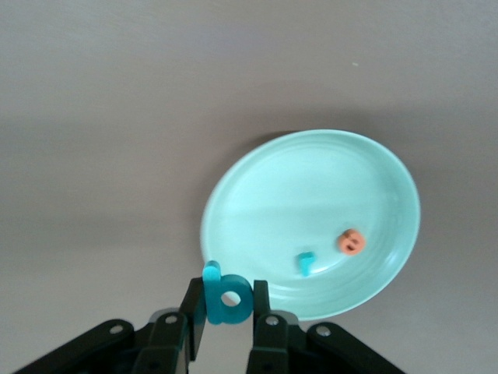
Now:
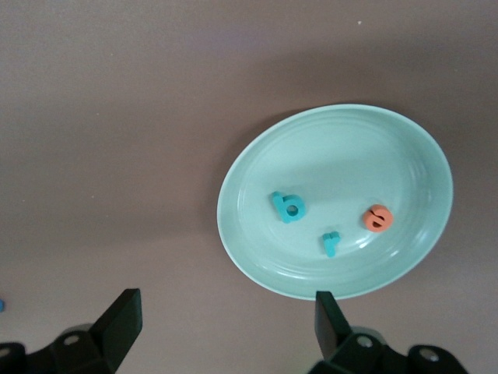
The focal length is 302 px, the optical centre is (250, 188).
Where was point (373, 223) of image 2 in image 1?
[347, 246]
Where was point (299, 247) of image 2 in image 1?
[276, 265]
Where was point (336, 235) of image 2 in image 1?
[311, 255]
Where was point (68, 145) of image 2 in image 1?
[59, 135]
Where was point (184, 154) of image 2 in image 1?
[178, 160]
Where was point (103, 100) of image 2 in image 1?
[107, 96]
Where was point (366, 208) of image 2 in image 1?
[341, 231]
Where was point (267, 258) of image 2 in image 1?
[244, 273]
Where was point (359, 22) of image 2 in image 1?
[356, 64]
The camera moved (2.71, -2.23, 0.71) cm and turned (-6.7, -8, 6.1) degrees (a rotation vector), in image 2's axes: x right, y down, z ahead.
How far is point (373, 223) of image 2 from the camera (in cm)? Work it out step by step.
In image 1: (347, 246)
Lens distortion: small
With the camera's turn undone = (347, 246) rotated by (6.7, 8, -6.1) degrees = (398, 199)
Disparity in x = 398 - 373 = 25 px
Pixels from centre = 398 - 250 = 148 px
Depth = (focal length · move right - pixels from centre · move ahead) / disparity = (302 · 2.71 - 148 · 0.71) / 25 = (818.42 - 105.08) / 25 = 713.34 / 25 = 28.5 cm
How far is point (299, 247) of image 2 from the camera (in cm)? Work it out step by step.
In image 1: (276, 265)
Lens distortion: small
With the camera's turn undone = (276, 265) rotated by (6.7, 8, -6.1) degrees = (324, 224)
Disparity in x = 324 - 299 = 25 px
Pixels from centre = 324 - 250 = 74 px
Depth = (focal length · move right - pixels from centre · move ahead) / disparity = (302 · 2.71 - 74 · 0.71) / 25 = (818.42 - 52.54) / 25 = 765.88 / 25 = 30.6 cm
